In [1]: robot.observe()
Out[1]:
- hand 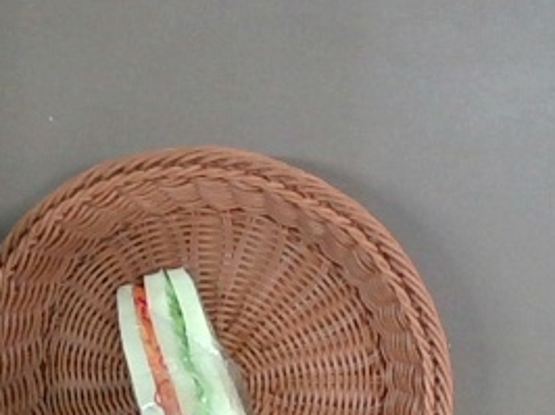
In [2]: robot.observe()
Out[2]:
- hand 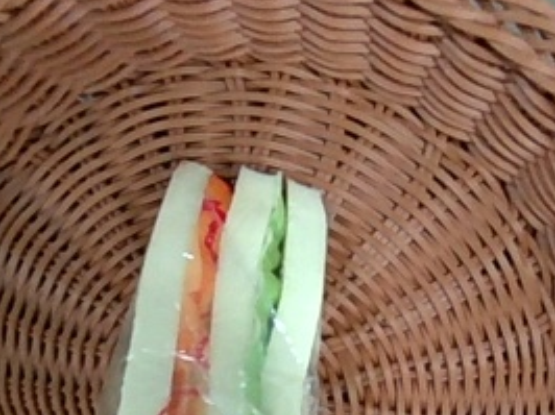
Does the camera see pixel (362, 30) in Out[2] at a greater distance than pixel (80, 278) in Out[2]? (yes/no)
No.

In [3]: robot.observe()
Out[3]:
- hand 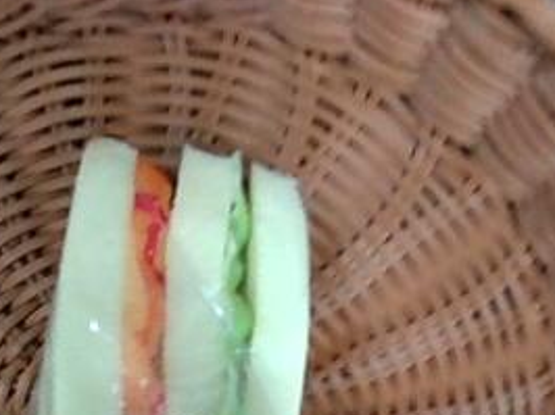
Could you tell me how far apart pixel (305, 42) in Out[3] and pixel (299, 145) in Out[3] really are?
Best guess: 24 mm.

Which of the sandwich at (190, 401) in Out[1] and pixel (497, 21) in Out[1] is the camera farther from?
Pixel (497, 21) in Out[1], by depth.

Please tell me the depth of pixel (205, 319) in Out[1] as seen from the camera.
463 mm from the camera.

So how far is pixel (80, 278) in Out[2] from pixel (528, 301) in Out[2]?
148 mm or so.

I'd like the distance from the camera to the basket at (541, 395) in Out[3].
That's 205 mm.

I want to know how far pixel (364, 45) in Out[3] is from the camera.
That's 189 mm.

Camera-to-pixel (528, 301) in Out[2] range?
I'd say 261 mm.

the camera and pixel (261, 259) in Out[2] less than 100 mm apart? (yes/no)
No.

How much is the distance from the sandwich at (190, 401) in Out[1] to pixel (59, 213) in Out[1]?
131 mm

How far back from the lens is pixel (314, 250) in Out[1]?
About 498 mm from the camera.

